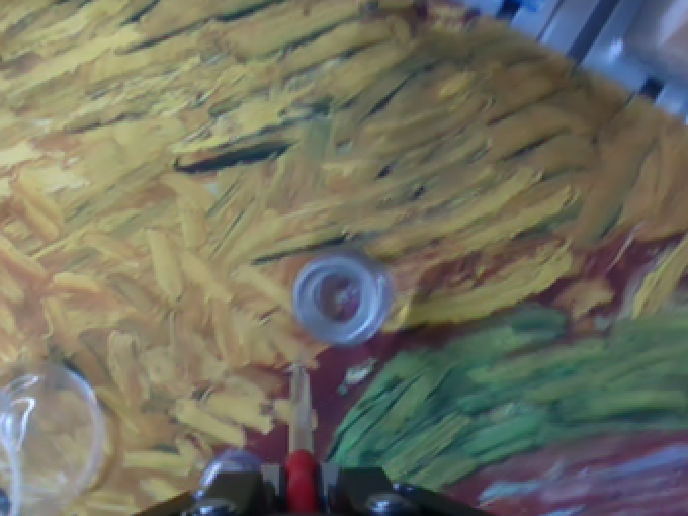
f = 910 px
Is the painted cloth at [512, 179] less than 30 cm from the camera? no
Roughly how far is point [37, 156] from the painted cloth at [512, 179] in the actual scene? Somewhere around 249 mm.
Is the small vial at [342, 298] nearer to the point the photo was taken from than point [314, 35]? yes
